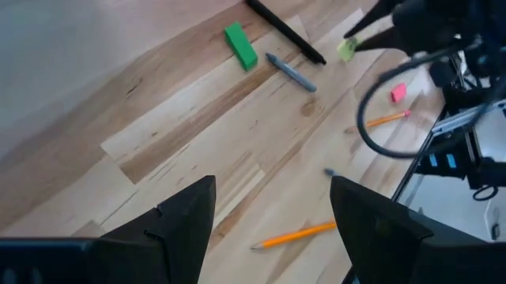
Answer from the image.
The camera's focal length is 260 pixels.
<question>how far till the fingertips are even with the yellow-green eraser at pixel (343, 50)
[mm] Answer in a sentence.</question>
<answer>The forward offset of the yellow-green eraser at pixel (343, 50) from the gripper's fingertips along the approach axis is 310 millimeters.</answer>
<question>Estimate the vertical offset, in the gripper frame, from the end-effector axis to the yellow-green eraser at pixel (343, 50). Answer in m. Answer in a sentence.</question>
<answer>In the gripper's own frame, the vertical correction needed to align with the yellow-green eraser at pixel (343, 50) is 0.057 meters up.</answer>
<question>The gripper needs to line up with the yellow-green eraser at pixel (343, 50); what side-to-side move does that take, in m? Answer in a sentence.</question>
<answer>The left/right gap between the gripper fingers and the yellow-green eraser at pixel (343, 50) measures 0.121 meters to the right.</answer>
